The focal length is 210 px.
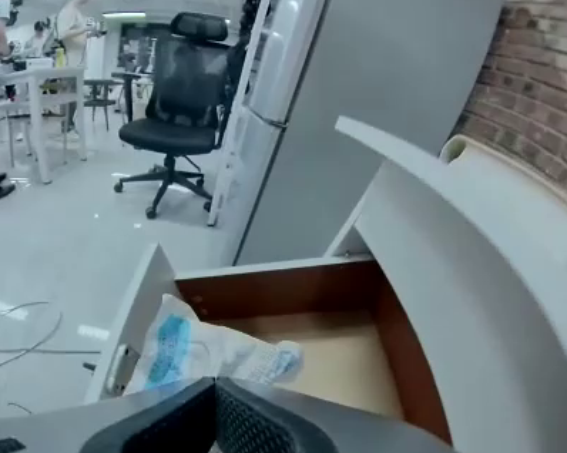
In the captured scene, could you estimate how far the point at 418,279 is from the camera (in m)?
0.152

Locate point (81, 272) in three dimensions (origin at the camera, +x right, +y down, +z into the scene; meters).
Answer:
(-0.858, 0.168, 0.656)

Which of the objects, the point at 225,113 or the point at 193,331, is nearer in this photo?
the point at 193,331

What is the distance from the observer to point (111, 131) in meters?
2.045

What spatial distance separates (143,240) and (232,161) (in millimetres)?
609

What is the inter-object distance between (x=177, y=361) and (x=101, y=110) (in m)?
4.013

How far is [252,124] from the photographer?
26.56 inches

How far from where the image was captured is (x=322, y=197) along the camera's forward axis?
0.683 meters

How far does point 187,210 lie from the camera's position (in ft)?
4.224

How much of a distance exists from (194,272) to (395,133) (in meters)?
0.640

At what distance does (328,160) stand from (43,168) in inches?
69.67

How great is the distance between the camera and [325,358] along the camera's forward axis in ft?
0.845

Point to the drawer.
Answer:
(339,282)

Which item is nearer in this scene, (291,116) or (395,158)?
(395,158)

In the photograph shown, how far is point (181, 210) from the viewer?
1.266 meters

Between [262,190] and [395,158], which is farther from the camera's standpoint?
[262,190]

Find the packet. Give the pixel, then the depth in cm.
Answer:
(195, 346), 10.4 cm

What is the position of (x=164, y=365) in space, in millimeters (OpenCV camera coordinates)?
(-65, 79, 93)

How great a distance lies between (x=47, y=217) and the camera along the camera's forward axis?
77.9 centimetres
